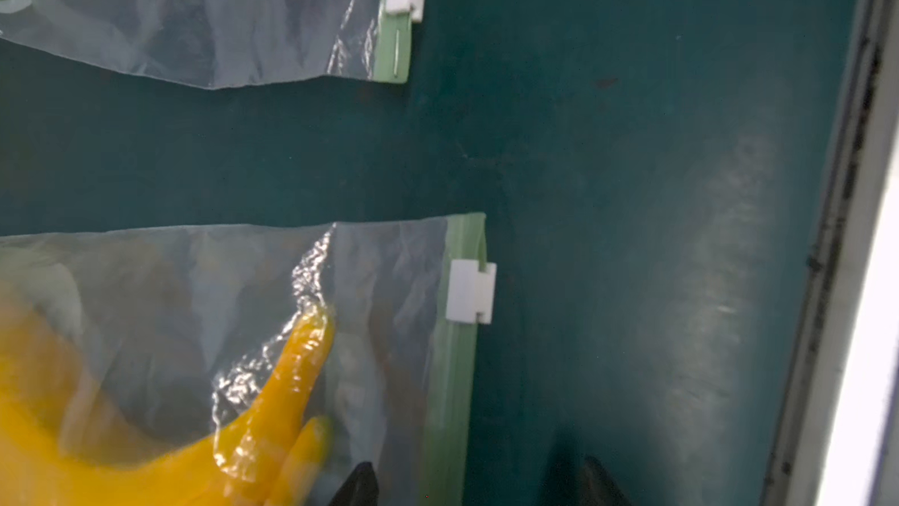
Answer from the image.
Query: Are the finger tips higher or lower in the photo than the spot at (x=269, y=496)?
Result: In the photo, the finger tips appear higher than the spot at (x=269, y=496).
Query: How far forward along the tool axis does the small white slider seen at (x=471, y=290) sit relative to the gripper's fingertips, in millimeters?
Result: Something like 34mm.
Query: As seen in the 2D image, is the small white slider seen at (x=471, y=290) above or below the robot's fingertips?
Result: The small white slider seen at (x=471, y=290) appears above the robot's fingertips in the 2D image.
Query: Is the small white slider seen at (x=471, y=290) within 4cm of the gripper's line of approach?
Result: Yes.
